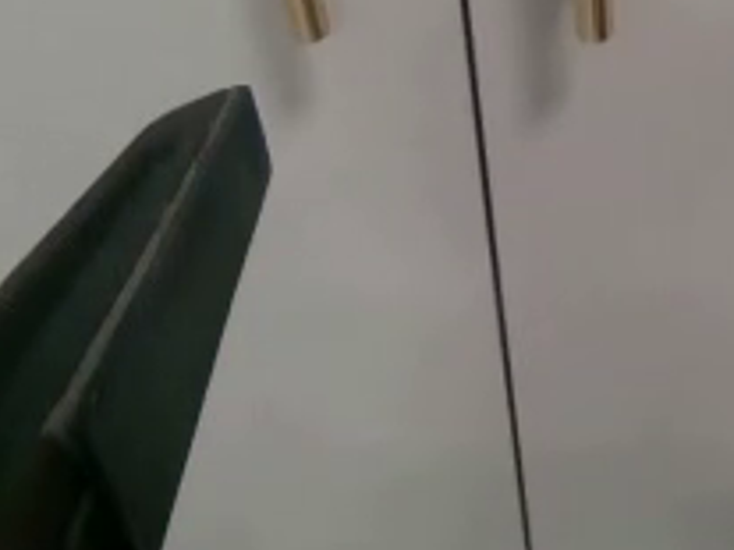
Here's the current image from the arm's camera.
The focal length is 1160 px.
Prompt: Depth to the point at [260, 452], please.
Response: about 481 mm

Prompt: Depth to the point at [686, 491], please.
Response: about 471 mm

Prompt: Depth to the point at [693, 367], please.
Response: about 416 mm

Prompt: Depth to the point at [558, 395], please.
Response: about 436 mm

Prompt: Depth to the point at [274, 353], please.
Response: about 435 mm

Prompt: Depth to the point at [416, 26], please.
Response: about 327 mm

